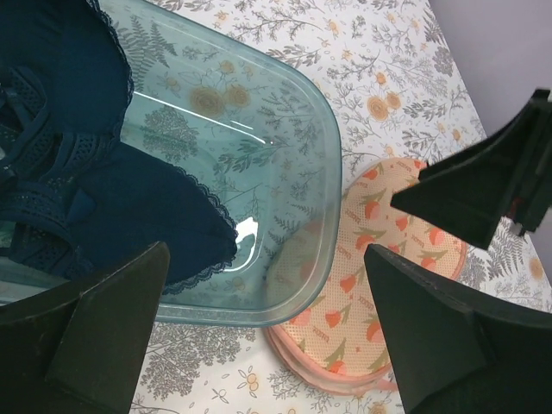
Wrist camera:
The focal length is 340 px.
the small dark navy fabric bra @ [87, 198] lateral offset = Left: 15.0 cm.
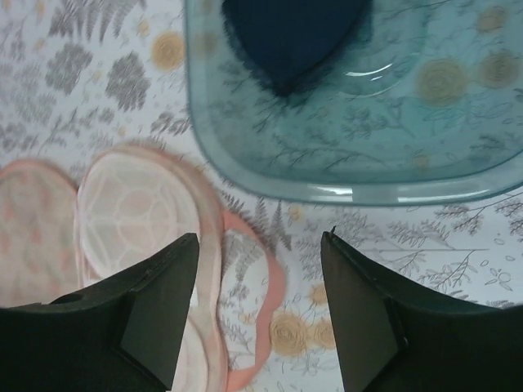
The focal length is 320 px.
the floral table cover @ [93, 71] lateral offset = Left: 19.3 cm.
